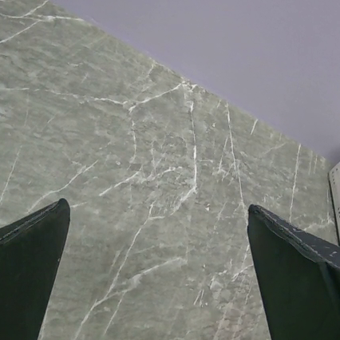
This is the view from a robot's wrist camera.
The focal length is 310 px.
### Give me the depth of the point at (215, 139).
From where the picture was taken, the point at (215, 139) is about 0.646 m away.

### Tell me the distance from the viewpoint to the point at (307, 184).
Along the camera's viewing axis, the point at (307, 184) is 0.748 m out.

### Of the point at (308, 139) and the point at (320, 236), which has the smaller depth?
In the depth comparison of the point at (308, 139) and the point at (320, 236), the closer one is the point at (320, 236).

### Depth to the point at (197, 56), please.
The camera is separated from the point at (197, 56) by 0.642 m.

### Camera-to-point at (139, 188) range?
The point at (139, 188) appears at a camera distance of 0.500 m.

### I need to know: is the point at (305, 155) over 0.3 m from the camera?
Yep.

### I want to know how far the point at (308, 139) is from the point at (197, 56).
Measured point to point, the point at (308, 139) and the point at (197, 56) are 0.372 m apart.

